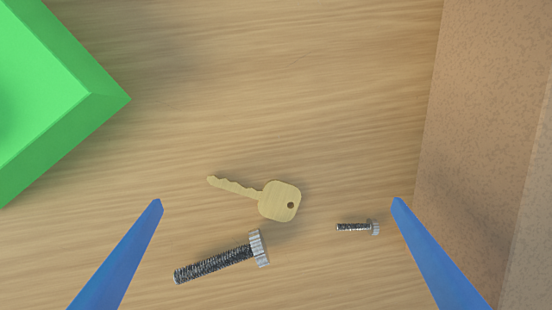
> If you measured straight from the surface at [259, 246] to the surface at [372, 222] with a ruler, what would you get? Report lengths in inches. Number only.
2.5
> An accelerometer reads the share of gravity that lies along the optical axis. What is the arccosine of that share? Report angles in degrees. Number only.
11
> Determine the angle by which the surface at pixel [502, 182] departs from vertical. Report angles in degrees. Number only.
0
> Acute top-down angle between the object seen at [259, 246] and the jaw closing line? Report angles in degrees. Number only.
18
